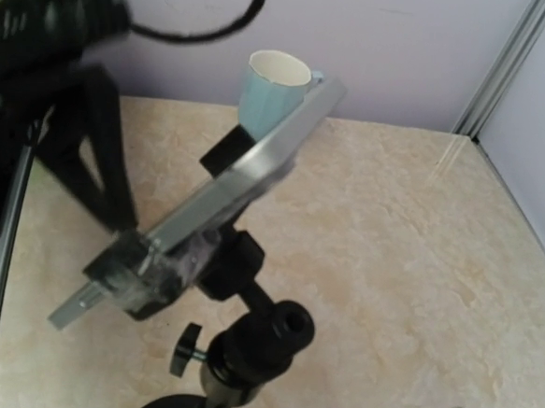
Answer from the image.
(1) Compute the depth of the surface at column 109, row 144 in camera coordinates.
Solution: 0.230 meters
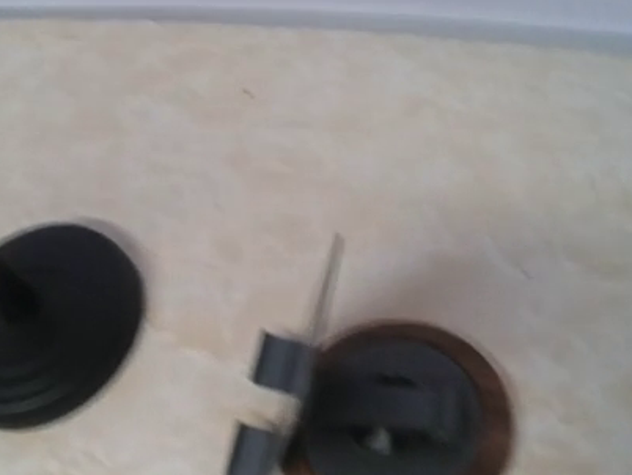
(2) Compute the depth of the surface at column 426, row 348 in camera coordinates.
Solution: 0.328 meters
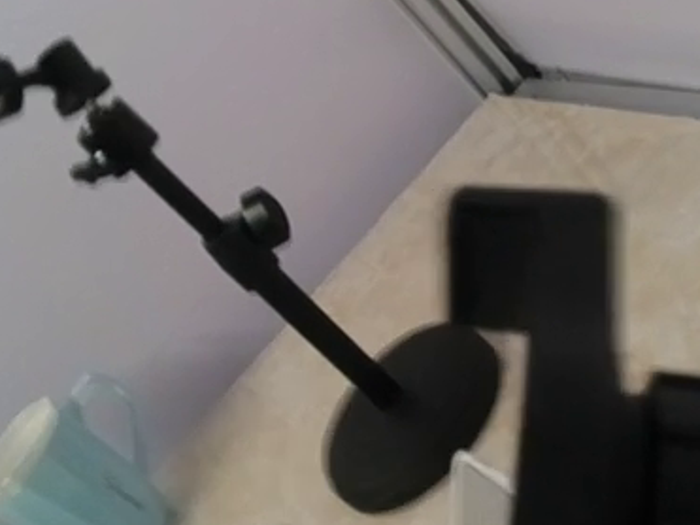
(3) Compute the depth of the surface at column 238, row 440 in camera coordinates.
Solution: 0.645 meters
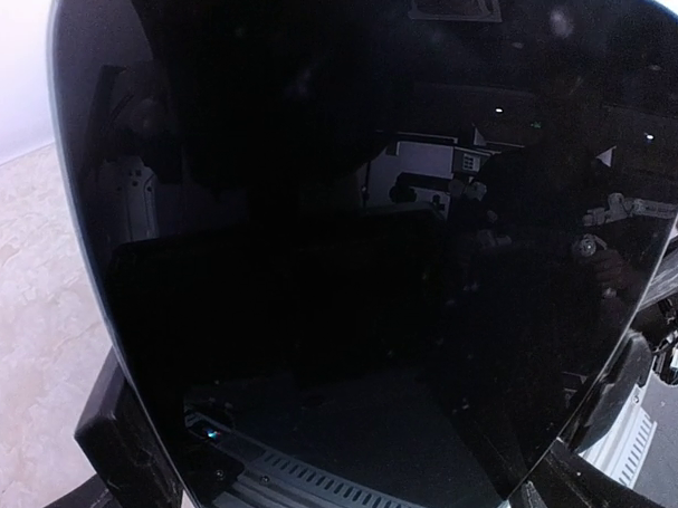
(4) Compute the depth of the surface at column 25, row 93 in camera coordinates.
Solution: 0.412 meters
